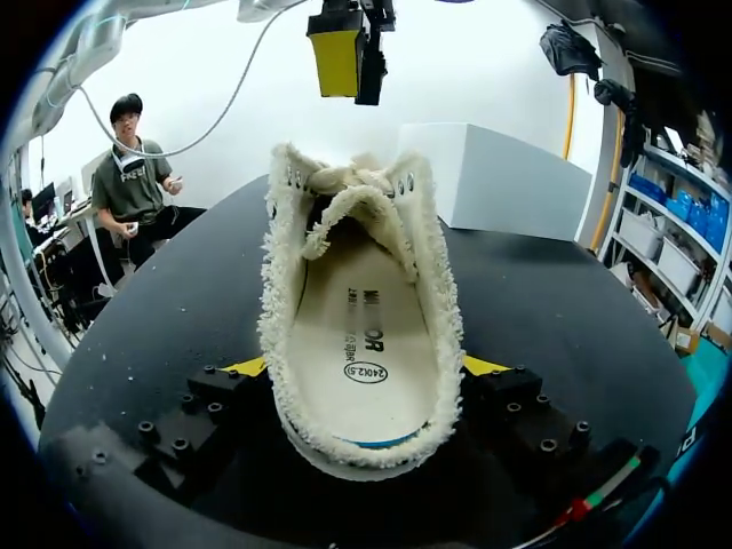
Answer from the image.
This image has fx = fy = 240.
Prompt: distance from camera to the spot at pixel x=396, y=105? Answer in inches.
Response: 44.0

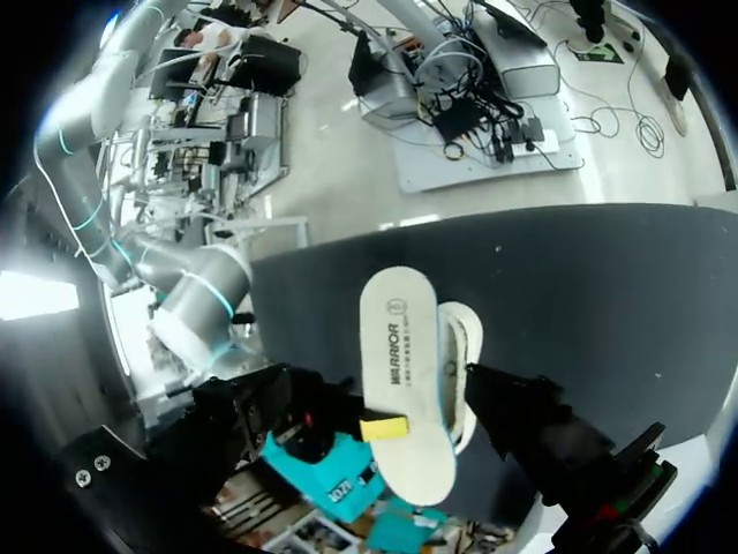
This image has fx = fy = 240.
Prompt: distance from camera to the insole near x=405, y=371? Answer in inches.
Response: 7.3

